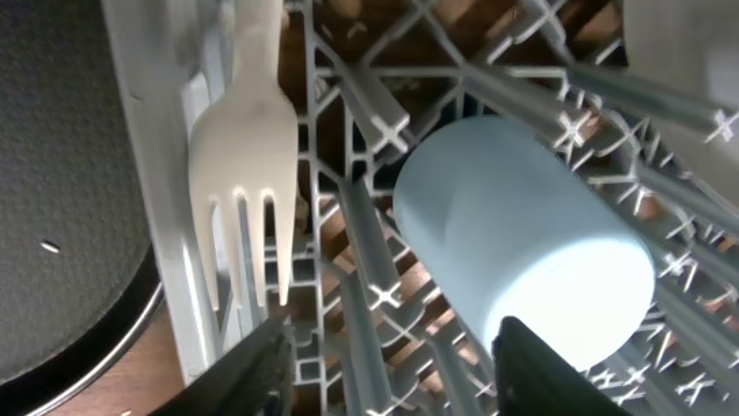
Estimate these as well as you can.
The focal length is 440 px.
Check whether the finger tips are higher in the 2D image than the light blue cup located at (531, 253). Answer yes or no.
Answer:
No
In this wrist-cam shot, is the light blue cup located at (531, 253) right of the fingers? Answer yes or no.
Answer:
Yes
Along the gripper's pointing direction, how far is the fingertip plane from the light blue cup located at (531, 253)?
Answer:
0.032 metres
